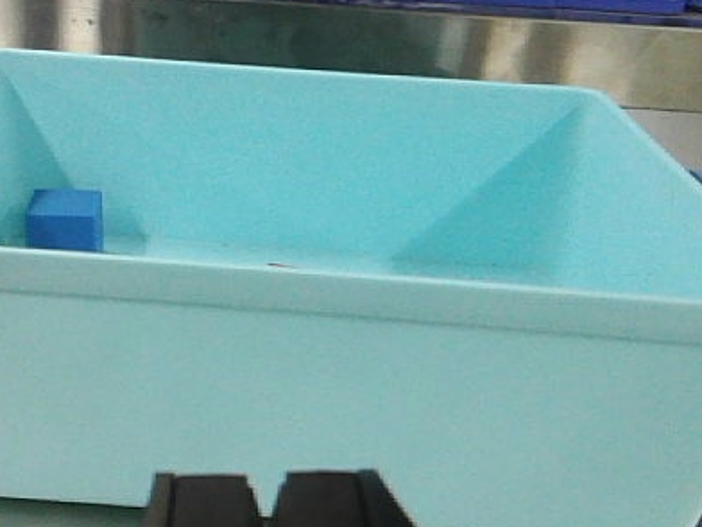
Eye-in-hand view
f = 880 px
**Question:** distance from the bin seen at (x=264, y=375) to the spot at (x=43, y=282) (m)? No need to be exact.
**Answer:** 0.07 m

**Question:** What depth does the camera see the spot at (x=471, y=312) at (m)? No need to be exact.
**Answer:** 0.26 m

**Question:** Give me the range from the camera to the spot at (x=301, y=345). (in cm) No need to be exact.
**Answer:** 27 cm

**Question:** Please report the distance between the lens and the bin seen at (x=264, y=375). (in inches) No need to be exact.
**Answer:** 11 in

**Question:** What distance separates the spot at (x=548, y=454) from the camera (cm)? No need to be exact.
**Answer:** 29 cm

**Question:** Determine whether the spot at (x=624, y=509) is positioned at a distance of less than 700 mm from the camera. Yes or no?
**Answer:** yes

